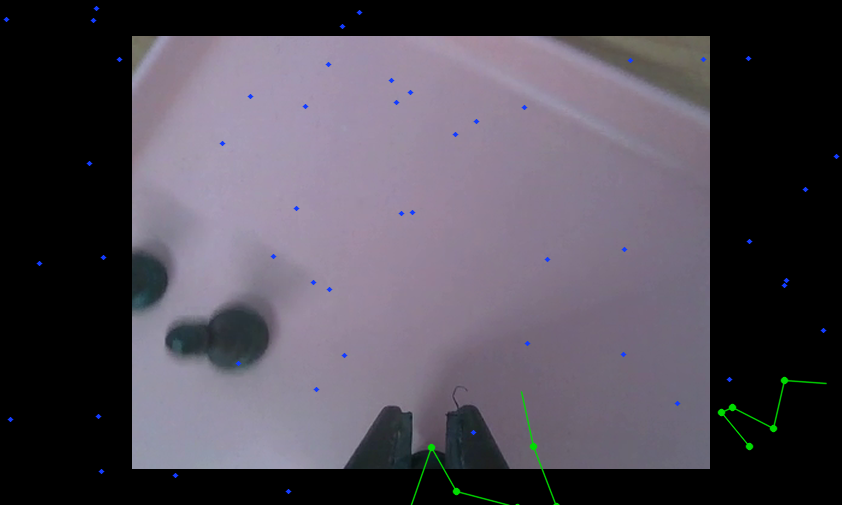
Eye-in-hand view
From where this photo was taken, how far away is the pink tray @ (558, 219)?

about 10.6 centimeters

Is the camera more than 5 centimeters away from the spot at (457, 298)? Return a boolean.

true

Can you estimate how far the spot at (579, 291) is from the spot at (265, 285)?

about 7.5 centimeters

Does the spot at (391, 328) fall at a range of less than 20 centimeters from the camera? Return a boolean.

true

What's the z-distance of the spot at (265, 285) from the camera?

about 11.7 centimeters

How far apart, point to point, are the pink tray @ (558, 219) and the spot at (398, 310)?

about 4.2 centimeters

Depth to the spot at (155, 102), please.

about 12.5 centimeters

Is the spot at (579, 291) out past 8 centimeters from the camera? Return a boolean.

true

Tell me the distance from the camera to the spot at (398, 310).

about 10.9 centimeters

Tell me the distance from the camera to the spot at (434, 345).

about 10.7 centimeters

